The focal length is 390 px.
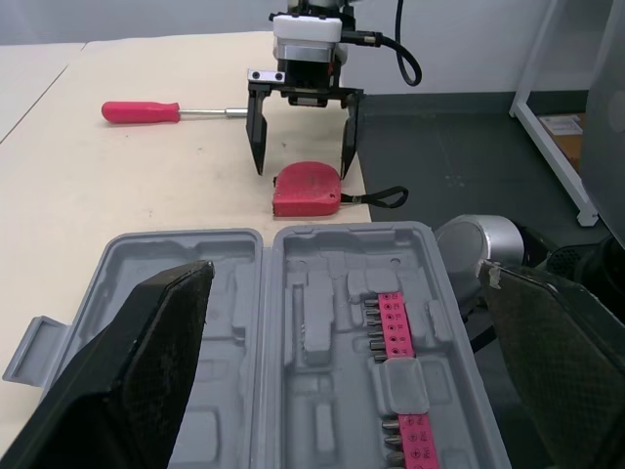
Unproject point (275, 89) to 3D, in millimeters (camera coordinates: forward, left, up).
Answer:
(308, 30, 118)

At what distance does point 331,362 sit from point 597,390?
18.3cm

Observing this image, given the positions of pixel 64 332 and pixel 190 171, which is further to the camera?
pixel 190 171

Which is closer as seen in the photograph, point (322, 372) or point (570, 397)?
point (570, 397)

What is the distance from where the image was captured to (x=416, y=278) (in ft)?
0.89

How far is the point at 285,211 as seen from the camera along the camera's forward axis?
32.8cm

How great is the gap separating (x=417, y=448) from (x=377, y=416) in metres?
0.03

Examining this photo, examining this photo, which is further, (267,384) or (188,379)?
(267,384)

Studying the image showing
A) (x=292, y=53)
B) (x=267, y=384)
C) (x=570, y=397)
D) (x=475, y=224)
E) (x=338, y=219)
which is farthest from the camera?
(x=475, y=224)

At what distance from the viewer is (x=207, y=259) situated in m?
0.30

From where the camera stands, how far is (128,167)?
39.1 cm

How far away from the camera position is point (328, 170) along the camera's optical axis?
350mm

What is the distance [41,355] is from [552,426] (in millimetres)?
255

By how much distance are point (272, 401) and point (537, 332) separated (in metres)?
0.17

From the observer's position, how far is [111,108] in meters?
0.44

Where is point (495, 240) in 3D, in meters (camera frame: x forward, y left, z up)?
(0.357, -0.170, -0.005)

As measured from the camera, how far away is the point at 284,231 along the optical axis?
29.2 cm

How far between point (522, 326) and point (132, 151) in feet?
1.38

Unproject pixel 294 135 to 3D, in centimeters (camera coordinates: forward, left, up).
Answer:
(40.9, 2.0, 10.7)

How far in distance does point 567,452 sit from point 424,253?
211mm

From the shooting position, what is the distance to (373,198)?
1.089 ft

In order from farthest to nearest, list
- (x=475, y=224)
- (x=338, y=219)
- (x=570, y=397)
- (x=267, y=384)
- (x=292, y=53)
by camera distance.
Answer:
(x=475, y=224), (x=338, y=219), (x=292, y=53), (x=267, y=384), (x=570, y=397)

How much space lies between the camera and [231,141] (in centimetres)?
41.2
